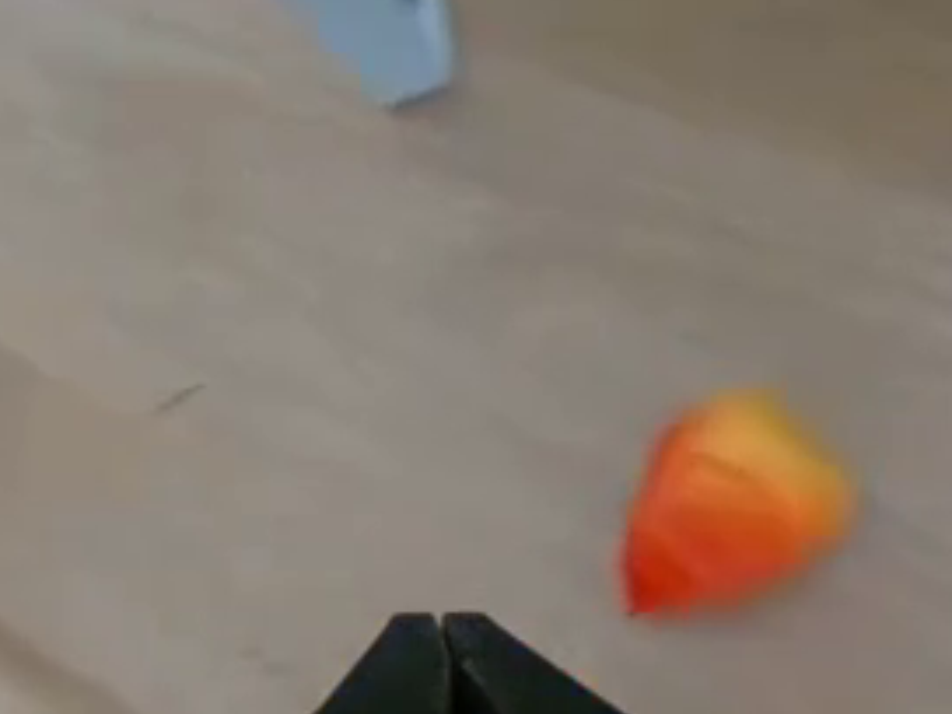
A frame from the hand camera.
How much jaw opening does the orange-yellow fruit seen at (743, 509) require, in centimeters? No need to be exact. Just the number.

3

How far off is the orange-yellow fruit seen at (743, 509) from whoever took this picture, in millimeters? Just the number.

153

